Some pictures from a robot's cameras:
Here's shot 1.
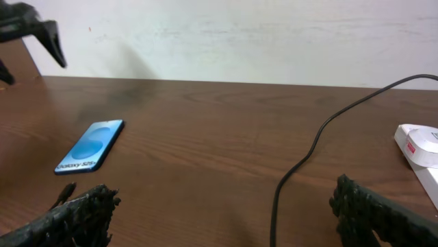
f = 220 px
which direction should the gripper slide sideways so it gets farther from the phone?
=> right
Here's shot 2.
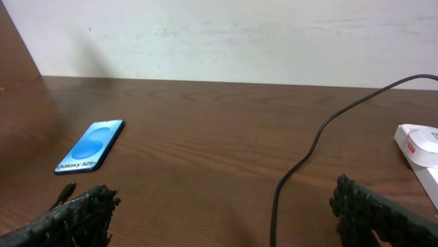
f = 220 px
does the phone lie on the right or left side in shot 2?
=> left
